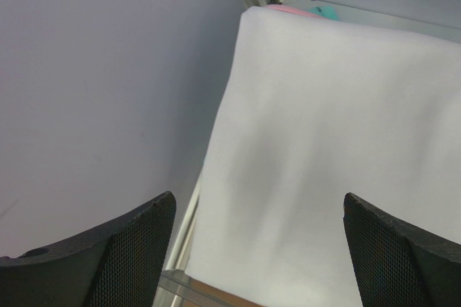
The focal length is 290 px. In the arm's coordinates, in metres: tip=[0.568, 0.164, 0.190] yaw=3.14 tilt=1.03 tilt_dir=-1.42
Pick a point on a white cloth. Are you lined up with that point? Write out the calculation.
White cloth: at (390, 115)
Spot straight below the gripper: (282, 201)
Error right in the image ≈ 0.078 m
Error up in the image ≈ 0.060 m
Image right, in the arm's axes = (cos(yaw), sin(yaw)) = (cos(3.14), sin(3.14)) = (-1.000, 0.002)
Image up, in the arm's axes = (-sin(yaw), cos(yaw)) = (-0.002, -1.000)
Move = error right × image right + error up × image up = 0.078 × (-1.000, 0.002) + 0.060 × (-0.002, -1.000) = (-0.078, -0.060) m
Target = tip + move = (0.568, 0.164) + (-0.078, -0.060) = (0.490, 0.104) m
Distance to move = √((-0.078)² + (-0.060)²) = 0.098 m
Lined up (within 0.02 m)? 0.098 ≥ 0.02, so no
